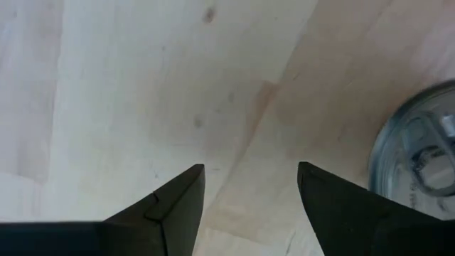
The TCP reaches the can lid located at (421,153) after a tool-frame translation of 8.3 cm right, 0.7 cm up and 0.4 cm forward.
